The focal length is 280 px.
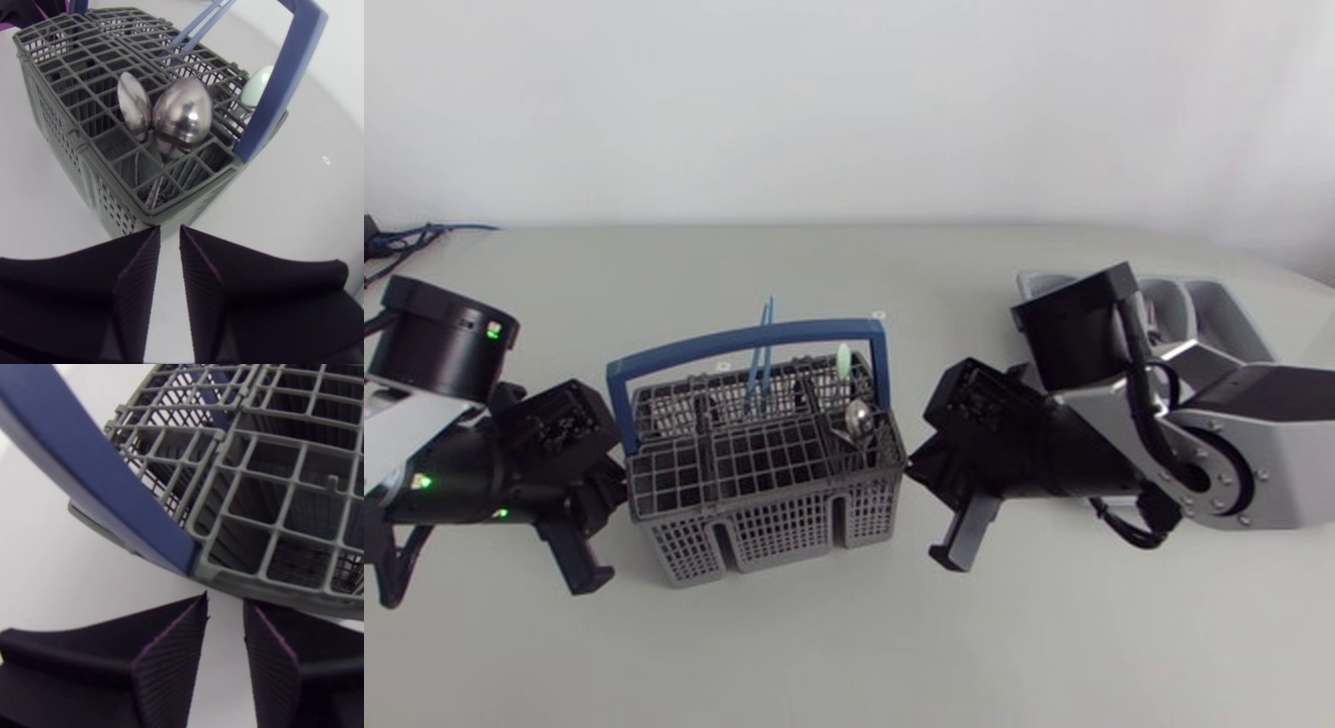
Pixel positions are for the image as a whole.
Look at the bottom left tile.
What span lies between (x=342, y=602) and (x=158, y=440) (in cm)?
9.8

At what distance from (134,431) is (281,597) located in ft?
0.332

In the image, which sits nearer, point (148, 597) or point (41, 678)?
point (41, 678)

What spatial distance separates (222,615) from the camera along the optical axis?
0.205m

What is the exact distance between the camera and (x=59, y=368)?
0.508 m

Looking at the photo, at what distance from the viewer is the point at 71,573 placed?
11.54 inches

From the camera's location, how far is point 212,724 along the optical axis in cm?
18.1

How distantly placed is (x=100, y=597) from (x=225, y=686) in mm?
145

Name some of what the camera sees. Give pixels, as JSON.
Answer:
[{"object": "grey cutlery basket", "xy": [315, 473]}]

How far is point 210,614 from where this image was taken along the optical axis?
0.686 ft

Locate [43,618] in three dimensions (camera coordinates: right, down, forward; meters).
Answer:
(-0.168, 0.087, 0.297)

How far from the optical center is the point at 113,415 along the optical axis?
1.173ft

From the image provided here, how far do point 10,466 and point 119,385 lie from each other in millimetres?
294

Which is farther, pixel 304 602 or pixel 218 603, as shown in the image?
pixel 218 603

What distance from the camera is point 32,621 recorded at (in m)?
0.306

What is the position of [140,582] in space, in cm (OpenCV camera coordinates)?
(-3.8, 3.3, 24.7)

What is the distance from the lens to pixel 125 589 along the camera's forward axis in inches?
9.93

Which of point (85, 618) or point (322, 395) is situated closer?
point (322, 395)
